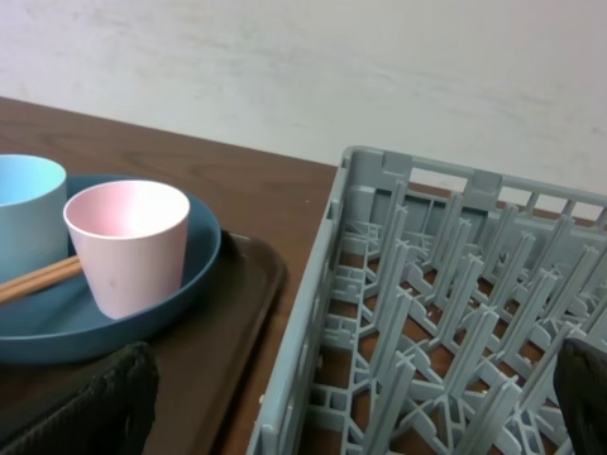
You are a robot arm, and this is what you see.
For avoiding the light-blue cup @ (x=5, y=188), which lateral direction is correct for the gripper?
Right
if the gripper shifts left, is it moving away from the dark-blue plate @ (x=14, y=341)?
No
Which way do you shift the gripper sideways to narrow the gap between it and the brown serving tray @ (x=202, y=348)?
Left
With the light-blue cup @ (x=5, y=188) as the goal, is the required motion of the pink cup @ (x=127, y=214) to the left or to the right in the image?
Left
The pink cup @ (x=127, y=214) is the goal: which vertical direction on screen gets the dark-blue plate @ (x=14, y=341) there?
Up
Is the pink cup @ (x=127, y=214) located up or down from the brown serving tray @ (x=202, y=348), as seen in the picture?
Up
